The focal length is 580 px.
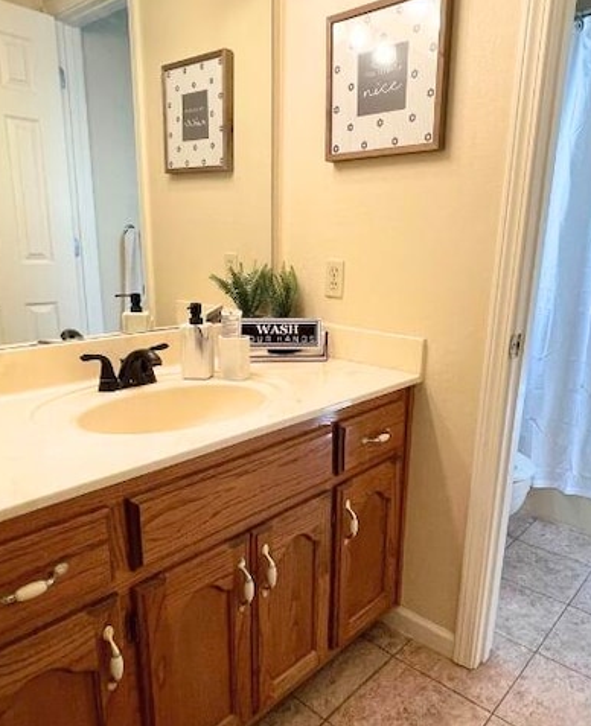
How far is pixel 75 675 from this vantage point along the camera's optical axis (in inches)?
38.3

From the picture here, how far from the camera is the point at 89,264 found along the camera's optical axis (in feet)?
4.79

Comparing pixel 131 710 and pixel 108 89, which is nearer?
pixel 131 710

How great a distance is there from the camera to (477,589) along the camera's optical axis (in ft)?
5.02

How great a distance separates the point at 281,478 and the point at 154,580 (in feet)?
1.05

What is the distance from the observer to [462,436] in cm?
151

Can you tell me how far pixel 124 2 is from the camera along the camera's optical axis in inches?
56.8

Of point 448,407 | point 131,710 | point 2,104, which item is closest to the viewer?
point 131,710

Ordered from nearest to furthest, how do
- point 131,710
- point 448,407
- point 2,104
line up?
point 131,710
point 2,104
point 448,407

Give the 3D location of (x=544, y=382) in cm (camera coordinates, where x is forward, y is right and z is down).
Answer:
(229, 101, 8)

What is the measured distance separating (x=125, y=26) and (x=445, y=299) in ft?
3.35

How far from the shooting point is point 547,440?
2.30 meters

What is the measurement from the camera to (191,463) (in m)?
1.06

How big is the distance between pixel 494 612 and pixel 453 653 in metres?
0.17

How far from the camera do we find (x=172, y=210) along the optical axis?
1649 millimetres

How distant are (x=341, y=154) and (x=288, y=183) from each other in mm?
235

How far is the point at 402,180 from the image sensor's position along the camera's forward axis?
152cm

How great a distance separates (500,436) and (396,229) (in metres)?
0.60

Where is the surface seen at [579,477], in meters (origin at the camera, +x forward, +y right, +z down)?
(2.23, 1.13, 0.45)

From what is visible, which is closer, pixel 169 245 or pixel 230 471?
pixel 230 471

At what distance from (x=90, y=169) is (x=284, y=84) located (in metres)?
0.67

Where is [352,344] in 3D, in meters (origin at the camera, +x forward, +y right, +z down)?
(1.68, 0.17, -0.05)
